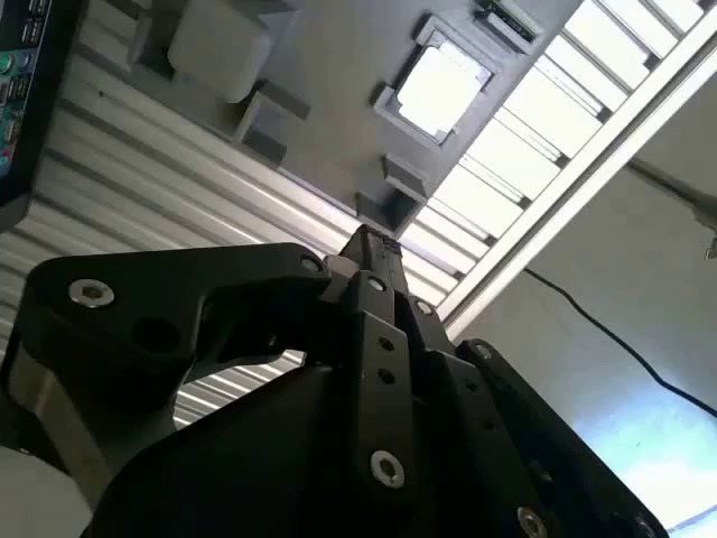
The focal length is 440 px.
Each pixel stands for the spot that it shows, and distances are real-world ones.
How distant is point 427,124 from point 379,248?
0.175m

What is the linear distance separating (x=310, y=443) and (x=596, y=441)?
83.51 inches

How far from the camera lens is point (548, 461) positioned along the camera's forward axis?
89 mm

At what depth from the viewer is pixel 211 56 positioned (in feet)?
0.506

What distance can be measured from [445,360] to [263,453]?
45 mm

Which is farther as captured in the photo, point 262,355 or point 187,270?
point 262,355

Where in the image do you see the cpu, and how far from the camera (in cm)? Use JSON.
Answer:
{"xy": [440, 87], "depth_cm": 27.6}

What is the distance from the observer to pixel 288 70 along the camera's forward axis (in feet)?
0.930

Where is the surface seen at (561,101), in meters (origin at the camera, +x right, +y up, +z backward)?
(0.141, 0.115, -0.304)

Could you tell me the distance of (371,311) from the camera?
0.332 ft

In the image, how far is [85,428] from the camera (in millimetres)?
64

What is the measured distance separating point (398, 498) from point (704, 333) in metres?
1.877

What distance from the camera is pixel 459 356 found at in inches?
4.45

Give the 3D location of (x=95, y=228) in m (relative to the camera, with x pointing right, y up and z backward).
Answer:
(-0.206, 0.032, -0.346)

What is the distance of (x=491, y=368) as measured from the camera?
10.7 cm

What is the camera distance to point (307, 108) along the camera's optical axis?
11.66 inches

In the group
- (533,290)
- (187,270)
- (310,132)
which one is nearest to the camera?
(187,270)

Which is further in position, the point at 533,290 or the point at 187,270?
the point at 533,290
